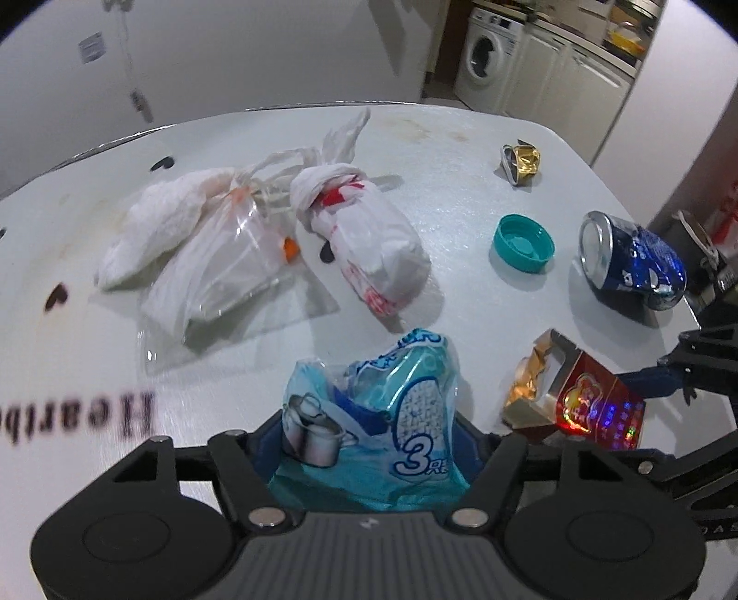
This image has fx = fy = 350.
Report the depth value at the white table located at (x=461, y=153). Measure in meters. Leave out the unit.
0.317
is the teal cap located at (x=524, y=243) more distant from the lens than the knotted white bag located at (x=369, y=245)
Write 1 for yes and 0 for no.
1
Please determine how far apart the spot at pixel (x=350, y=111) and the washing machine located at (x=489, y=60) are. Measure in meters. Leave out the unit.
2.172
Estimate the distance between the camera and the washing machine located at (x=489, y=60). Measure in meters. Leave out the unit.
1.612
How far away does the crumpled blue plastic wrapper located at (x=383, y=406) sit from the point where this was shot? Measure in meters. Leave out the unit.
0.109
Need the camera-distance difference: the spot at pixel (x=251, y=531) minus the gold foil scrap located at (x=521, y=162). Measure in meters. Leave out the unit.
-0.238
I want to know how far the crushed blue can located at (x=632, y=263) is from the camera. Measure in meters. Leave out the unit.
0.195
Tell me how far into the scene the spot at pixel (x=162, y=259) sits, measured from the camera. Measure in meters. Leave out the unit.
0.191
